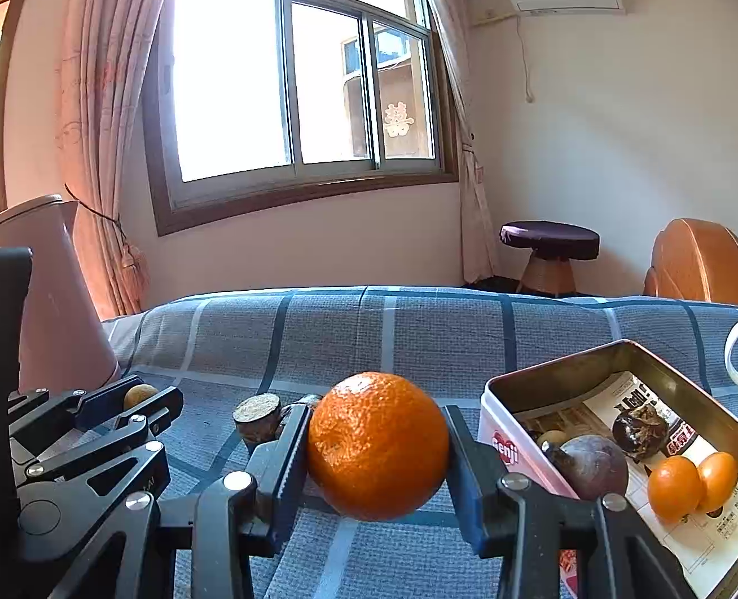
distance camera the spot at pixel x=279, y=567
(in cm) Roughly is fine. About 14 cm.
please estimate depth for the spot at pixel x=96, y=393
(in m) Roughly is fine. About 0.14 m.
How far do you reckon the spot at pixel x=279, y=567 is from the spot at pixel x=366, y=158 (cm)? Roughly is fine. About 176 cm.
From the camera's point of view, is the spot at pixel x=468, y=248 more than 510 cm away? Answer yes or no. No.
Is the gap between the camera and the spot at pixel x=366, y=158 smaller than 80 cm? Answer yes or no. No.
